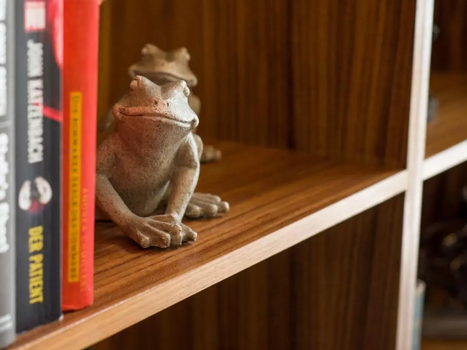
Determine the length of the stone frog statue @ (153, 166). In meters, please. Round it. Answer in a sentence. In real life, the stone frog statue @ (153, 166) is about 0.11 meters long.
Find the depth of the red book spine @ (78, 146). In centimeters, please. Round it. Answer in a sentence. Relative to the camera, the red book spine @ (78, 146) sits at a depth of 63 centimeters.
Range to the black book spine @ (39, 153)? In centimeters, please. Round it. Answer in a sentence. Measured from the camera, the black book spine @ (39, 153) is 61 centimeters away.
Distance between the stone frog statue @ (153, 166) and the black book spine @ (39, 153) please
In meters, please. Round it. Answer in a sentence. The black book spine @ (39, 153) lies at a distance from the stone frog statue @ (153, 166) of about 0.17 meters.
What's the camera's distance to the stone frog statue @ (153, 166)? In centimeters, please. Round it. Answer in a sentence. From where the picture was taken, the stone frog statue @ (153, 166) is about 77 centimeters away.
